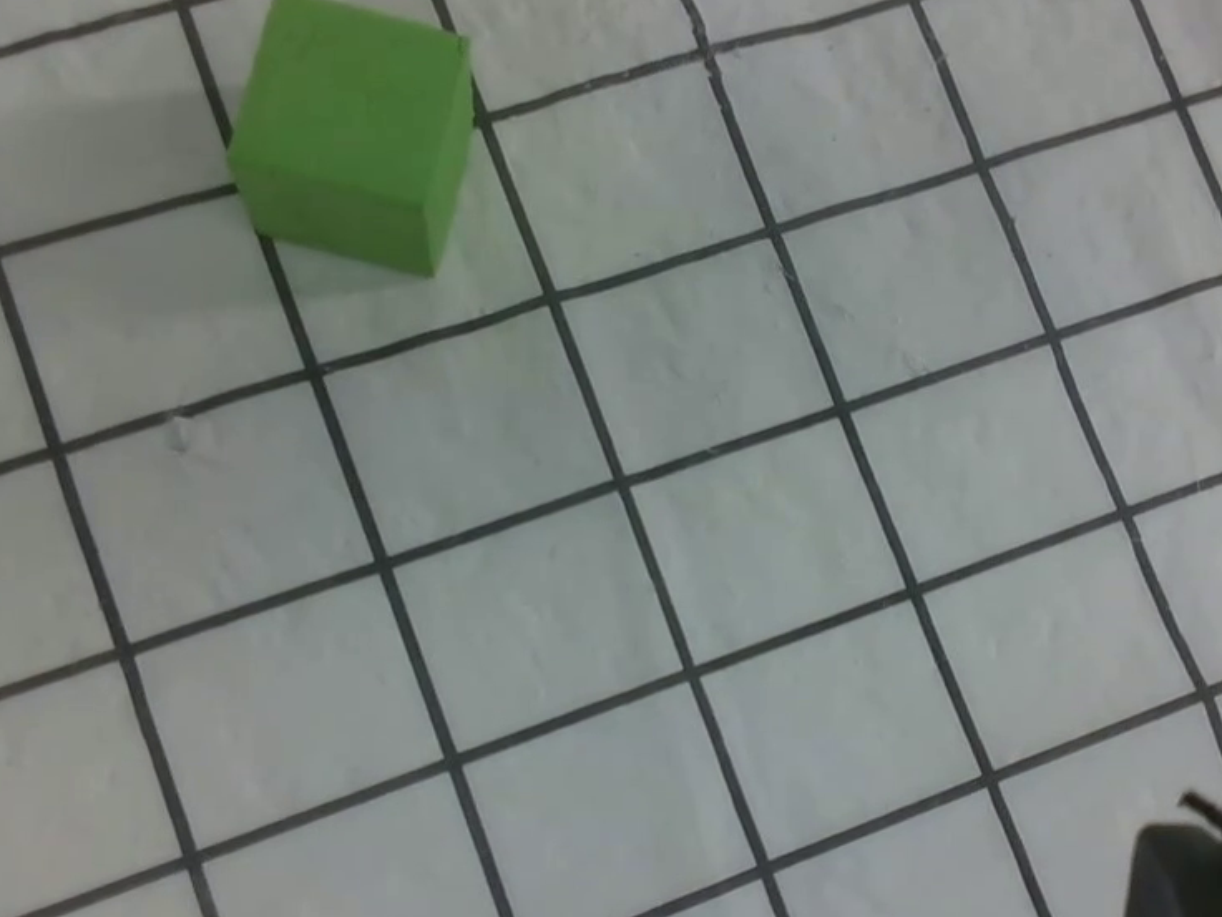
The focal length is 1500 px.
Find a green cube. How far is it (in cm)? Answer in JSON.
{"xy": [354, 128], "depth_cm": 26.5}
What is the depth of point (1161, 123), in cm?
33.1
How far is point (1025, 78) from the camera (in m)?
0.328
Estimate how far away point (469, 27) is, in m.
0.309
